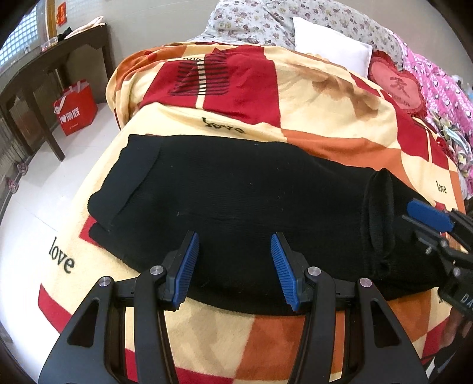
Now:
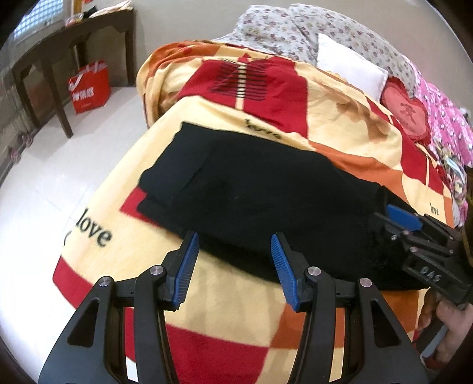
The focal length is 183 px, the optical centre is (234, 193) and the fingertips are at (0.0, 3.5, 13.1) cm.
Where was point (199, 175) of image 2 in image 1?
[139, 193]
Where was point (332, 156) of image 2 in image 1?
[309, 144]
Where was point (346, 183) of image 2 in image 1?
[330, 174]
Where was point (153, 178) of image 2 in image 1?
[98, 202]
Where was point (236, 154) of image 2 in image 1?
[181, 161]
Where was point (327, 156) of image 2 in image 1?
[300, 144]
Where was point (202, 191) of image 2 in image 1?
[141, 210]
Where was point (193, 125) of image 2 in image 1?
[140, 136]
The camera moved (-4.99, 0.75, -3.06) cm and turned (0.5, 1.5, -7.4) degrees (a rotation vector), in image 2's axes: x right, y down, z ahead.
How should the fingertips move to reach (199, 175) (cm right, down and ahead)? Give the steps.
Match in image 1: (139, 193)
Lens distortion: too large to triangulate
Depth ≈ 16.7 cm
Right of the camera = (x − centre x) × depth ÷ focal length = (199 − 234) × 16.7 ÷ 183 = -3.2 cm
Down from the camera = (y − centre y) × depth ÷ focal length = (175 − 193) × 16.7 ÷ 183 = -1.6 cm
From the fingertips = (right, down, depth) − fingertips = (-3.2, -1.6, 16.7) − (0.0, 3.5, 13.1) = (-3.2, -5.1, 3.6) cm
Between the fingers? no
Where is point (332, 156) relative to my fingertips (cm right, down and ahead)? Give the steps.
Match in image 1: (309, 144)
Lens distortion: too large to triangulate
Depth ≈ 23.9 cm
Right of the camera ≈ 14.6 cm
Down from the camera ≈ -5.4 cm
From the fingertips = (right, down, depth) − fingertips = (14.6, -5.4, 23.9) − (0.0, 3.5, 13.1) = (14.6, -8.9, 10.8) cm
Between the fingers? no
